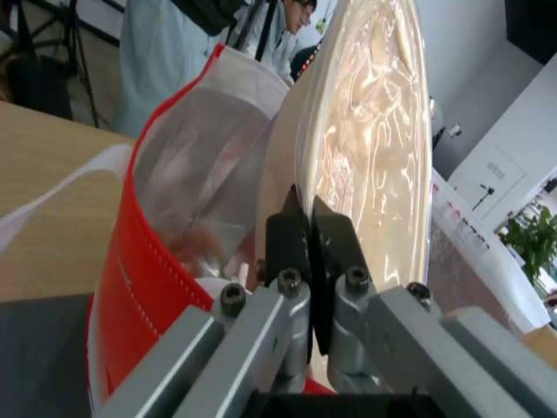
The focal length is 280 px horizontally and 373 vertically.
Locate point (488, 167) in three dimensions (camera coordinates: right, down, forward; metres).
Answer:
(2.913, -0.426, 3.855)

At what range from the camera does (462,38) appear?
12.969ft

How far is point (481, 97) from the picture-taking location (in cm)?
442.8

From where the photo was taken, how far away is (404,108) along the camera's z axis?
0.201 metres

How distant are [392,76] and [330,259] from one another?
134mm

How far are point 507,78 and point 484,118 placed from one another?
1.749ft

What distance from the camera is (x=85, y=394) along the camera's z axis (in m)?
0.271

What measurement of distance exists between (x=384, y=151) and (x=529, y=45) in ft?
18.361

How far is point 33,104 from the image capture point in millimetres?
1406

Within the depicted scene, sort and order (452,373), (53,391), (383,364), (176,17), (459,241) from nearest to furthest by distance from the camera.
(452,373) → (383,364) → (53,391) → (459,241) → (176,17)

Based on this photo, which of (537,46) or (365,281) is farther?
(537,46)

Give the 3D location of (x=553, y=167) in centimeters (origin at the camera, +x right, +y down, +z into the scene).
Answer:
(341.1, -37.8, 344.0)

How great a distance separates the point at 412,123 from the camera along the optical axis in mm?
204

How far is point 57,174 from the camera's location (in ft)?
1.280

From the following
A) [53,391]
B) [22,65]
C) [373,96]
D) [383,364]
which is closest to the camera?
[383,364]

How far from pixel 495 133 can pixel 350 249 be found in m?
4.873

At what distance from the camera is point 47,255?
1.053ft

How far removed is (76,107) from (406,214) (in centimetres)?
205.9

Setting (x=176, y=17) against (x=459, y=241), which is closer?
(x=459, y=241)

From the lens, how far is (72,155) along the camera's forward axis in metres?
0.427

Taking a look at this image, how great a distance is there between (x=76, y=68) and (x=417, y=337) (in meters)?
2.305

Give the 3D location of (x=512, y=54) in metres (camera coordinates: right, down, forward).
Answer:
(3.587, -1.759, 4.253)

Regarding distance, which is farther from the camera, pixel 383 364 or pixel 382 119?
pixel 382 119
